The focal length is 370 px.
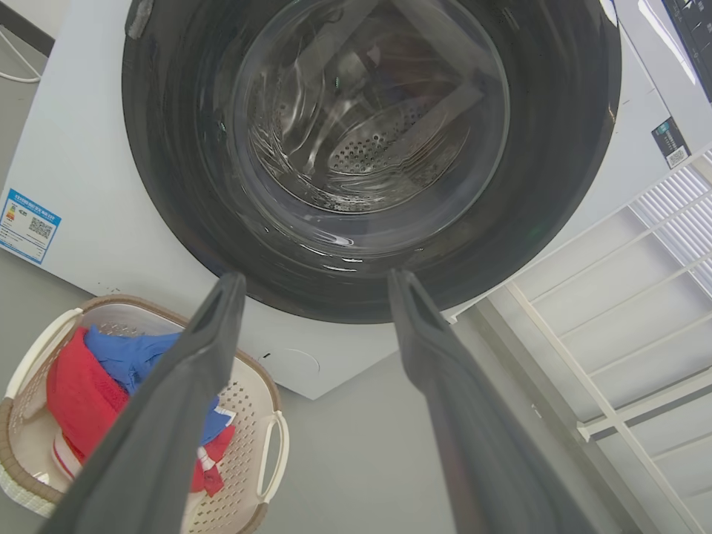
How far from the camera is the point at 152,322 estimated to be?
1.533 feet

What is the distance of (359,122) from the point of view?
1.420ft

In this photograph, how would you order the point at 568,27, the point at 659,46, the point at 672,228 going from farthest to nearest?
the point at 672,228 > the point at 659,46 > the point at 568,27

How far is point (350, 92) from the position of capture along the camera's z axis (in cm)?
40.9

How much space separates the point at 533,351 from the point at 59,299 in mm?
1967

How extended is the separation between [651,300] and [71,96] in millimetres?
2026

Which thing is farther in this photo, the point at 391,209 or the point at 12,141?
the point at 12,141

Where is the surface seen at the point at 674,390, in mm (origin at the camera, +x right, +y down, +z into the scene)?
(1320, 513, 1554)

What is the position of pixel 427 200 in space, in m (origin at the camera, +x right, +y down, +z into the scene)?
(0.092, -0.086, 0.480)

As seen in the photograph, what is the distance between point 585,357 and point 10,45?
91.26 inches

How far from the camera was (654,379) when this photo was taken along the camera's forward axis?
1.615 meters

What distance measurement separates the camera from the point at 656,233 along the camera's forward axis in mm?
1557

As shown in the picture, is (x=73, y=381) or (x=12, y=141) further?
(x=12, y=141)

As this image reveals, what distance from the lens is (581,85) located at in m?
0.337

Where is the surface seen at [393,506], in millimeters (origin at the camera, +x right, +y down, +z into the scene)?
(76, 489, 758)

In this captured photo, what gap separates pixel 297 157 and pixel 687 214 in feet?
5.710

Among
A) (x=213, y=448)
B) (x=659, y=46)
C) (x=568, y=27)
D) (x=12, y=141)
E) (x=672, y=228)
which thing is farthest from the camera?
(x=672, y=228)

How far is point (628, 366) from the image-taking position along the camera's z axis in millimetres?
1667

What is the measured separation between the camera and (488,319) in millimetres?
1827

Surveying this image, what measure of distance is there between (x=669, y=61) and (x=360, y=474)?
2.624 ft

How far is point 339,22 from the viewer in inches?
14.04

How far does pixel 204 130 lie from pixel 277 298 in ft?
0.730
